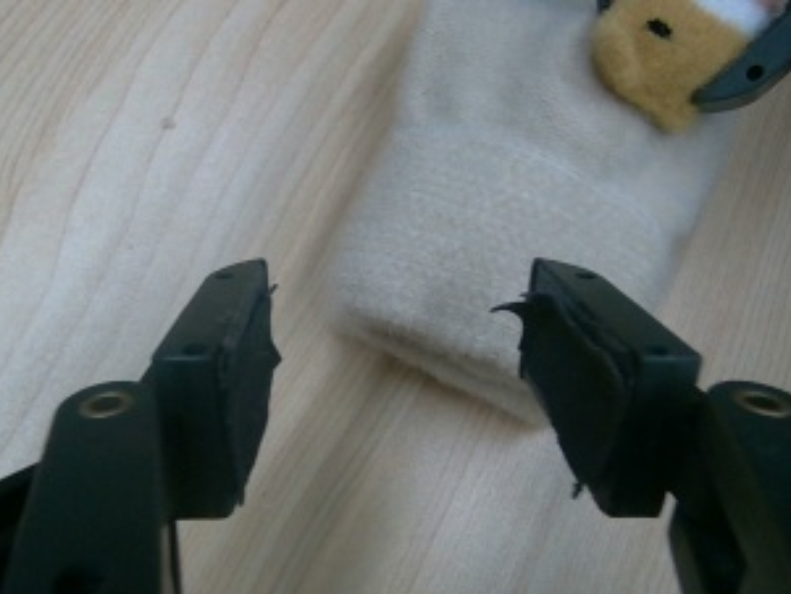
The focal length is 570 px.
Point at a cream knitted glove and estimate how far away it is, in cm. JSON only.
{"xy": [529, 172], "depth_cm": 13.7}
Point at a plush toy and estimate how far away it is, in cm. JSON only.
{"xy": [668, 43], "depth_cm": 12.9}
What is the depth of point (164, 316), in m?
0.156
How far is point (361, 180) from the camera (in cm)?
17.5
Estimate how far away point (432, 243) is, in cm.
14.0
